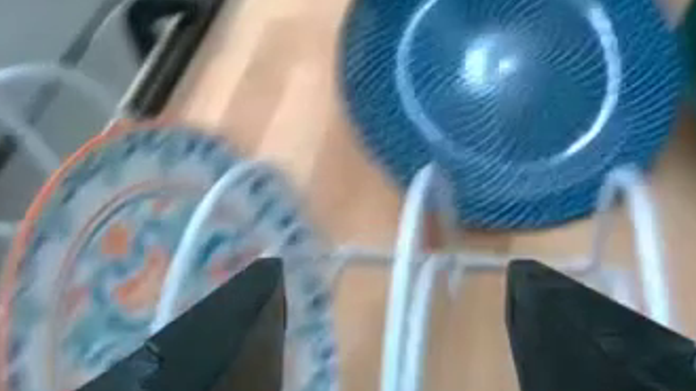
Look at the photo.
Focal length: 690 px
estimated depth of the spot at pixel column 282, row 134 = 50.4 cm.
est. distance the spot at pixel column 680, row 271 to the spot at pixel column 472, row 324 = 12.0 cm.
the spot at pixel column 601, row 210 behind the spot at pixel column 34, row 311 (depth) = 18.4 cm.
the spot at pixel column 472, row 324 depth value = 38.7 cm.
the spot at pixel column 282, row 134 to the spot at pixel column 415, row 117 straight line = 10.9 cm.
estimated depth of the spot at pixel column 489, row 17 = 46.4 cm.
